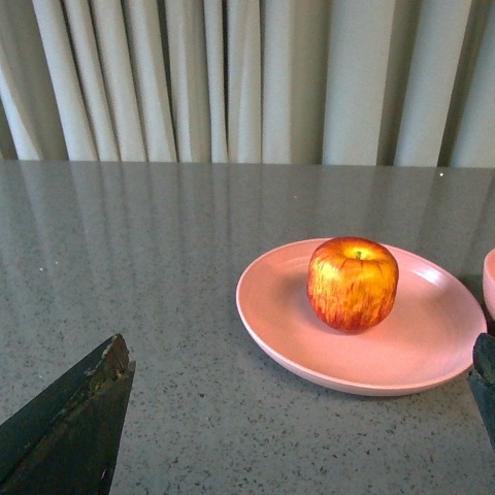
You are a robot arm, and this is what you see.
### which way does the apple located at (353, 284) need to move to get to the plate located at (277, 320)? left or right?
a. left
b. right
a

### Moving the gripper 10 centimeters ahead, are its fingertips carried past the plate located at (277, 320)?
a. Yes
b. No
b

